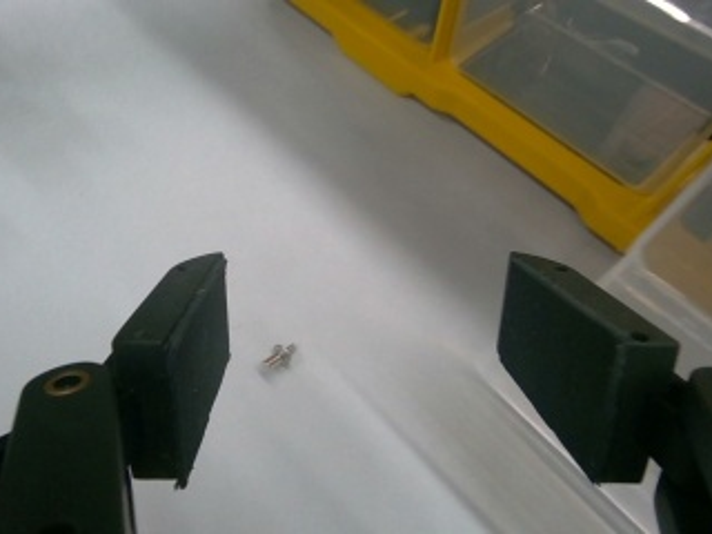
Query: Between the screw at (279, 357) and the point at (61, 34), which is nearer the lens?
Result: The screw at (279, 357), I think.
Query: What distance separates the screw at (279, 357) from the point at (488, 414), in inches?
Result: That's roughly 3.3 inches.
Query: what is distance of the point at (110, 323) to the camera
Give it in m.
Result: I'd estimate 0.197 meters.
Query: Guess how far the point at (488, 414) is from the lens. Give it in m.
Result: That's 0.190 meters.
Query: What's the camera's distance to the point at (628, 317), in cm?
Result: Close to 7.8 centimeters.
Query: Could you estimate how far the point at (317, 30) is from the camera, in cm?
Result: Around 29.3 centimeters.
